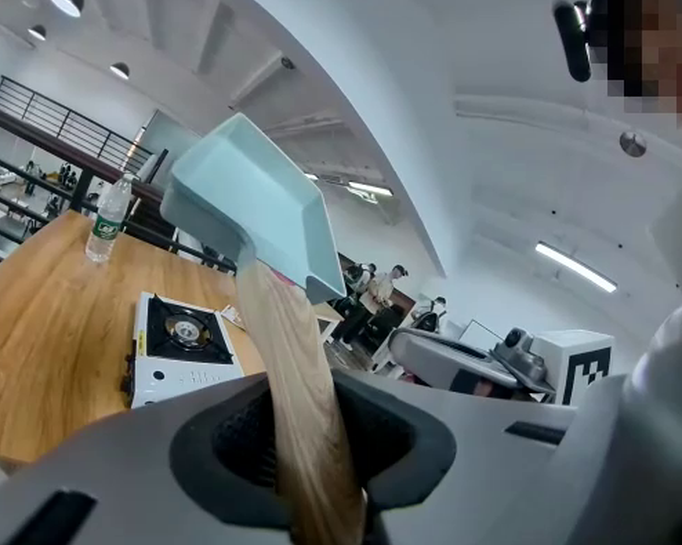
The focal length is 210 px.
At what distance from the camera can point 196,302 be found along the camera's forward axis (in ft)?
2.238

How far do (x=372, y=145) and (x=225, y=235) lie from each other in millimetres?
1769

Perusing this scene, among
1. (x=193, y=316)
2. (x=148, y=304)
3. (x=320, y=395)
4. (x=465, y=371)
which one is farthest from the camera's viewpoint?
(x=193, y=316)

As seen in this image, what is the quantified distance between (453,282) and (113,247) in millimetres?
4714

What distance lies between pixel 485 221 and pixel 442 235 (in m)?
1.296

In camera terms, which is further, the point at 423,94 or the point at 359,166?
the point at 359,166

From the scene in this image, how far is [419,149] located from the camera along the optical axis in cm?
189.4

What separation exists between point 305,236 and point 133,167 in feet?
21.423

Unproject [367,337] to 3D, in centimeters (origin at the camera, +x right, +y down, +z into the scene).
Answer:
(59.6, 138.5, 441.6)

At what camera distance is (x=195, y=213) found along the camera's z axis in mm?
104

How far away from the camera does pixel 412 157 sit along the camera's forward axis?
73.15 inches

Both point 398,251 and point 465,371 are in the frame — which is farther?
point 398,251

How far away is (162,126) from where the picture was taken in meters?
3.495

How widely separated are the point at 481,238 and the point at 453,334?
1.987 meters

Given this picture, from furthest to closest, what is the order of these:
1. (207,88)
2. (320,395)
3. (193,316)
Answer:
(207,88) → (193,316) → (320,395)

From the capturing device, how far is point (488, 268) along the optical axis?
3.802m

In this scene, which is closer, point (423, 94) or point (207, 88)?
point (423, 94)

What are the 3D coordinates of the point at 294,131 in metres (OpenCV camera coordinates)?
(-1.013, -3.445, 4.395)

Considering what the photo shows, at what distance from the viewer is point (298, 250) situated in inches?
8.49

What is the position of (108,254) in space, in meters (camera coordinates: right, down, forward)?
(-0.786, -0.060, 0.446)

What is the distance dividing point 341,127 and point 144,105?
4.970 meters

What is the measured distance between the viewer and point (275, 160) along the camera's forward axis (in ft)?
0.772

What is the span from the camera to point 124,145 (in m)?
3.013
